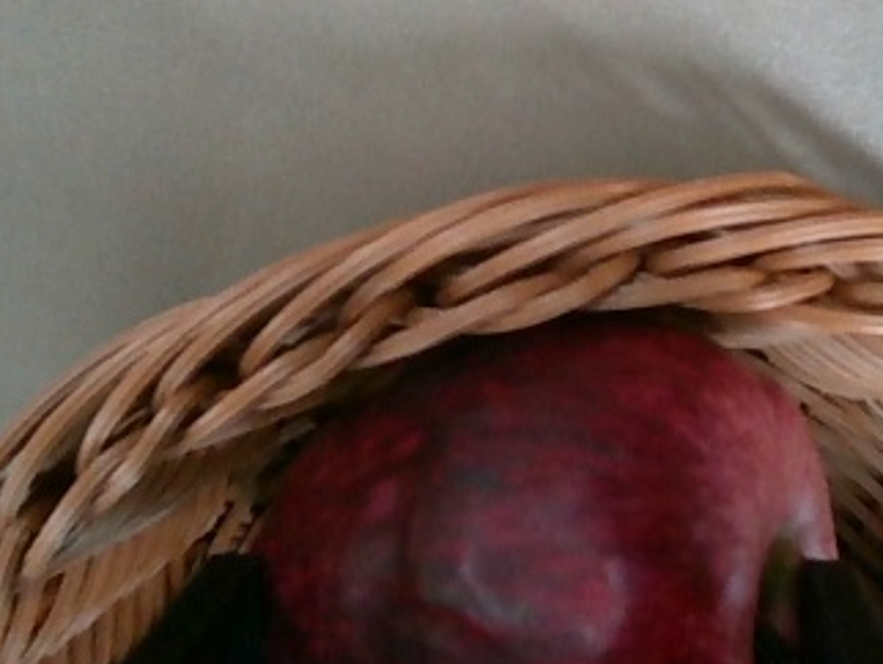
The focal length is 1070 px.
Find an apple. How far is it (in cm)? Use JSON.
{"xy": [538, 588], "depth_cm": 12.7}
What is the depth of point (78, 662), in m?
0.16
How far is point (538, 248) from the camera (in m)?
0.12
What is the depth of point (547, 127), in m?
0.19
